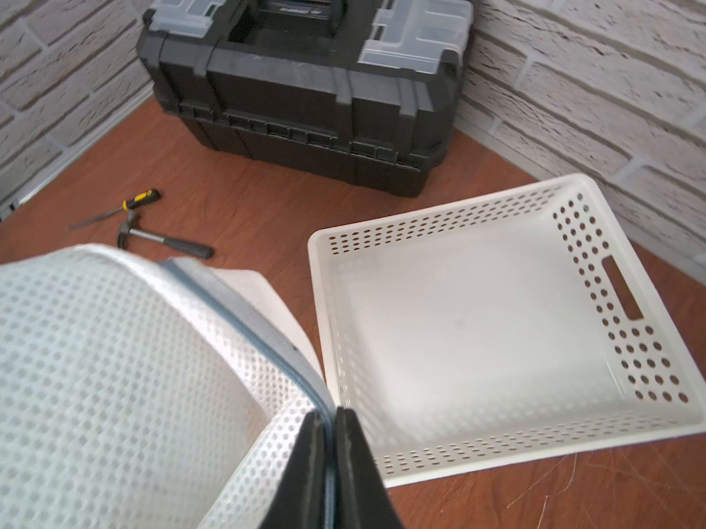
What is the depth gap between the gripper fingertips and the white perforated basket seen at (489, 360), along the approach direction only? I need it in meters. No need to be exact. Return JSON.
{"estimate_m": 0.22}
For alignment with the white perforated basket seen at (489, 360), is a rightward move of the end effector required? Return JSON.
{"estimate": true}
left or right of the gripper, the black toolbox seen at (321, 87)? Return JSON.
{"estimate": "left"}
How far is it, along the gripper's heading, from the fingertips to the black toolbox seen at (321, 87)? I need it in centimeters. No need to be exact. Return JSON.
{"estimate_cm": 31}
